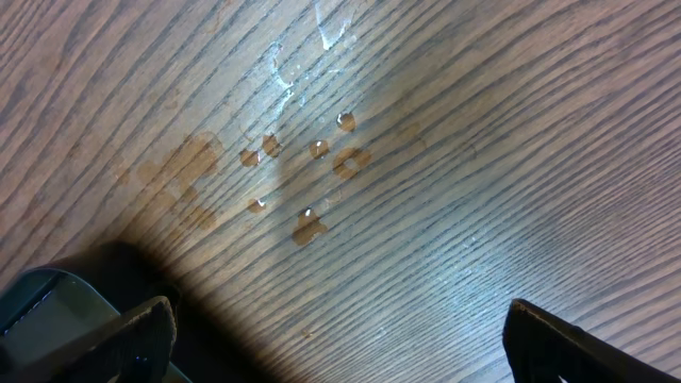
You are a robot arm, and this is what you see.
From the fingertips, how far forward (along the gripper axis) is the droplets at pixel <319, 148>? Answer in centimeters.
approx. 9.7 cm
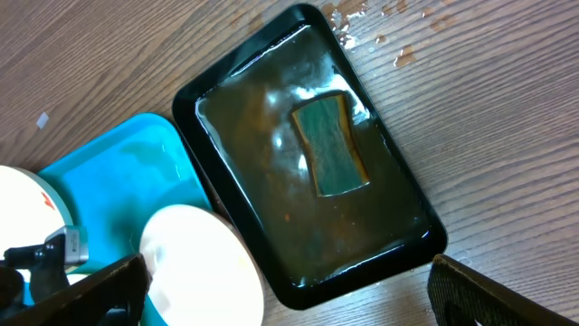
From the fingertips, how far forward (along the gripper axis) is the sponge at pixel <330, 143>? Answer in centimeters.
approx. 22.4 cm
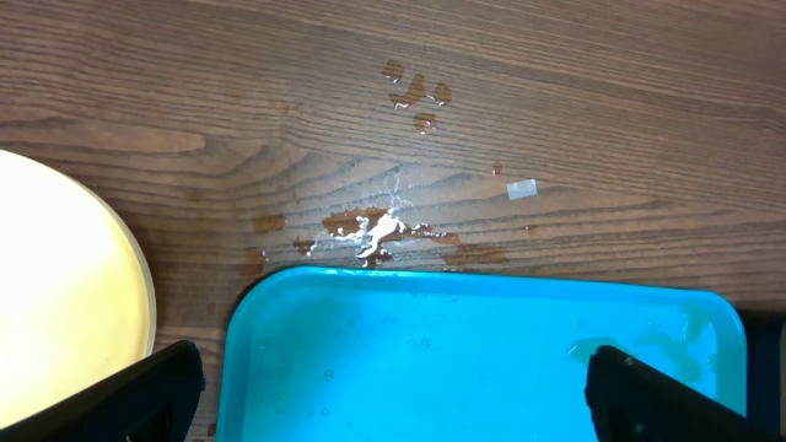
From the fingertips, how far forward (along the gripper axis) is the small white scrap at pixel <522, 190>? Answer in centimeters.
approx. 22.0 cm
